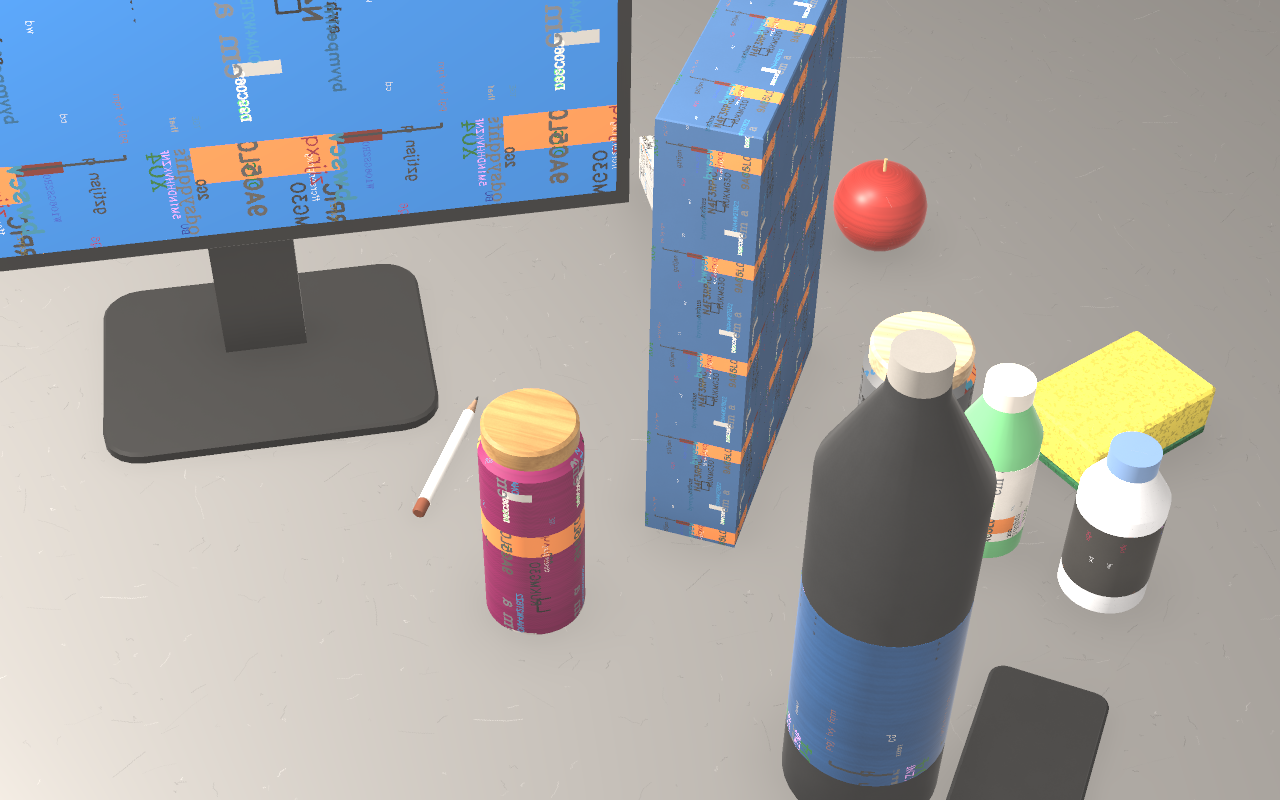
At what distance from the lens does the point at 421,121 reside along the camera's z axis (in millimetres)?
1206

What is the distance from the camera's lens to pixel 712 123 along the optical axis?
0.998 m

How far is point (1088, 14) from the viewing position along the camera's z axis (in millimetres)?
1668

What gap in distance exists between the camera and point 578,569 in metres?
1.123

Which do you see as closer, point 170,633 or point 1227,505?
point 170,633

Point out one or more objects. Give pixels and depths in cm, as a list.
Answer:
- bottle [1116,526]: 111.6 cm
- monitor [279,165]: 120.7 cm

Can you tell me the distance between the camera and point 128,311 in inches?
52.87

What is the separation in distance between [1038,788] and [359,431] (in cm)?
49.3

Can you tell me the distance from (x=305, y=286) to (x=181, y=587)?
0.280 meters

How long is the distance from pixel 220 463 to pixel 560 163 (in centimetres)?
29.5

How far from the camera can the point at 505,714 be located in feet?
3.619

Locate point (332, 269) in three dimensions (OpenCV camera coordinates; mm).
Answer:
(-221, -94, 1380)

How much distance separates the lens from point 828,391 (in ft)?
4.292

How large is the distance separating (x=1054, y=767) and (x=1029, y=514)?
0.669 feet

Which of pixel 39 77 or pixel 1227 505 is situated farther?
pixel 1227 505

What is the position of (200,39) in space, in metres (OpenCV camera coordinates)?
(-0.260, -0.213, 1.136)

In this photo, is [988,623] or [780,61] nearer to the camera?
[780,61]

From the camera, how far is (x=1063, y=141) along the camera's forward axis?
5.012ft
